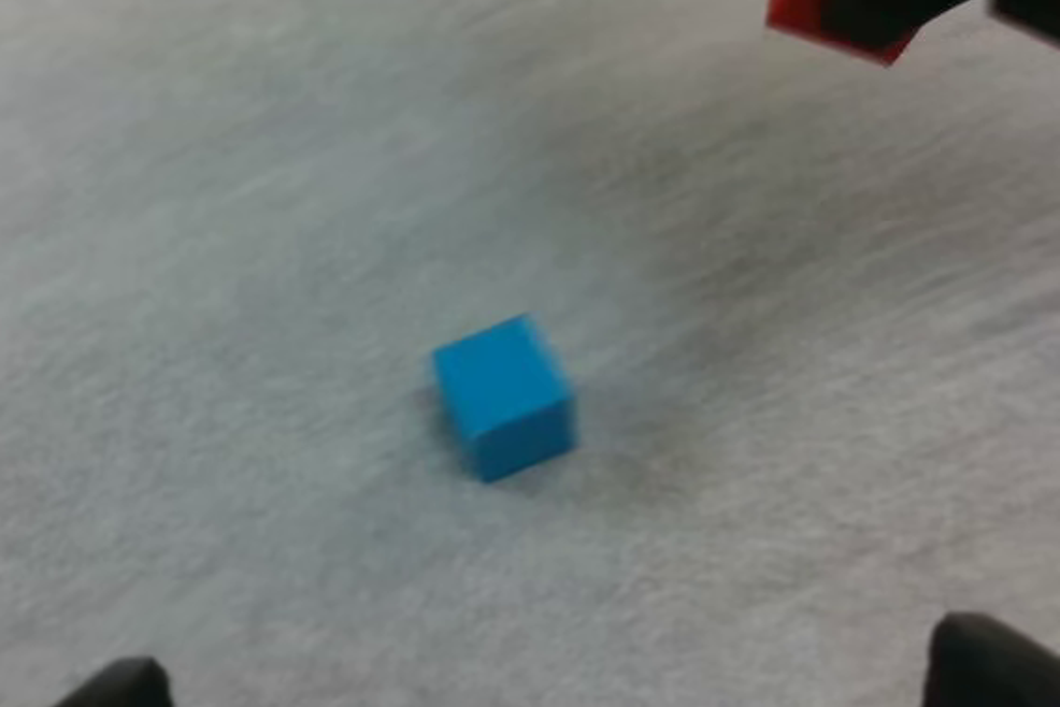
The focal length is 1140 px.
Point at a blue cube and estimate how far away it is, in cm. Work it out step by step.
Location: (503, 399)
Endpoints: (479, 333), (532, 464)
Size in pixels = √((532 - 479)² + (464 - 333)²) = 141 px
Real size ≈ 4.5 cm
Distance from the camera = focal length · real size / size in pixels = 1140 · 4.5 / 141 = 36.4 cm
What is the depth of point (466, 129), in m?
0.45
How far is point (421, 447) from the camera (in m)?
0.38
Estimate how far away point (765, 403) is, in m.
0.38
